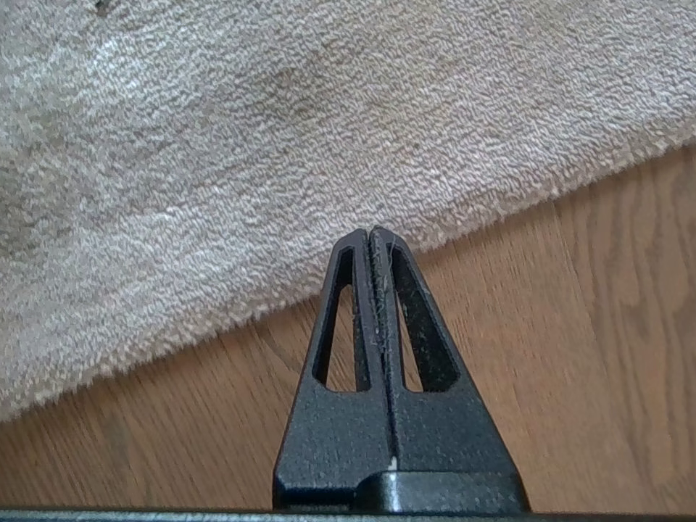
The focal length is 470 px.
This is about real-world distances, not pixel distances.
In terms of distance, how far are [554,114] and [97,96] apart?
1.063 feet

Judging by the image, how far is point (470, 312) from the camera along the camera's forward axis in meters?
0.37

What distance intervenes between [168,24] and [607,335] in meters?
0.40

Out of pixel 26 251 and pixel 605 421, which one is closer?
pixel 26 251

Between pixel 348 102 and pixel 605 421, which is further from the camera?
pixel 605 421

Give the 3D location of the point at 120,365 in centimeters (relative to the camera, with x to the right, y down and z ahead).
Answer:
(-16.8, 7.8, 33.8)

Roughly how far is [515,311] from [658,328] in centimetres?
12.1

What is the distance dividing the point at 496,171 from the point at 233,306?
21.7 centimetres

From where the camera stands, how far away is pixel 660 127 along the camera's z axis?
1.177 feet

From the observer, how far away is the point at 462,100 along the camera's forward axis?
0.34 meters

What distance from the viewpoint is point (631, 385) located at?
0.39m

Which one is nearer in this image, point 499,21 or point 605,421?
point 499,21

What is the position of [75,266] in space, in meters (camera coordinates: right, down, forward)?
(-0.194, 0.004, 0.325)

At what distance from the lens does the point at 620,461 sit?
0.39 meters

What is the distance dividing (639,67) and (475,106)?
0.13 metres

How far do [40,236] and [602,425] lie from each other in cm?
45.4

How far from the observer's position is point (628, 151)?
1.173 ft

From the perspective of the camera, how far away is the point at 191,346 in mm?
349

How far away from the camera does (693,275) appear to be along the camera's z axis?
382 millimetres

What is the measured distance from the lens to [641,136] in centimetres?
35.7

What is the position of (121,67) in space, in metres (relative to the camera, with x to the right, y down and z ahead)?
(-0.154, -0.131, 0.311)
